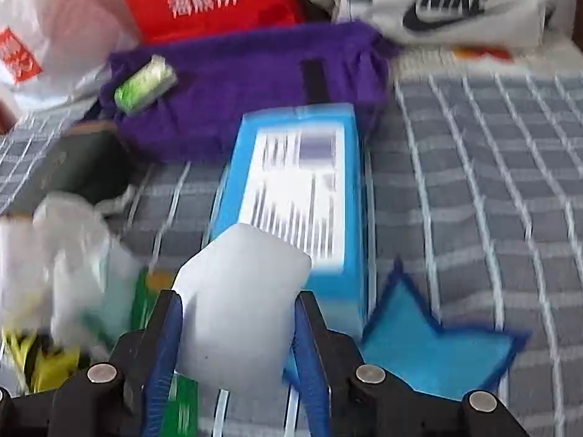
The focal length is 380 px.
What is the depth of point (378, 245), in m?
0.256
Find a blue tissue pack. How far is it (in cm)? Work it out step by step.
Pixel: (295, 167)
Edge pixels: (213, 226), (362, 221)
Size in pixels = √((362 - 213)² + (226 - 221)²) = 149 px
Real size ≈ 9.1 cm
Distance from the camera = focal length × real size / size in pixels = 380 × 9.1 / 149 = 23.2 cm
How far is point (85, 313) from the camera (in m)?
0.204
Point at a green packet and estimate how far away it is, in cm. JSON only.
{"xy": [178, 432], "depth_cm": 19.8}
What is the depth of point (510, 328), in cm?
17.8
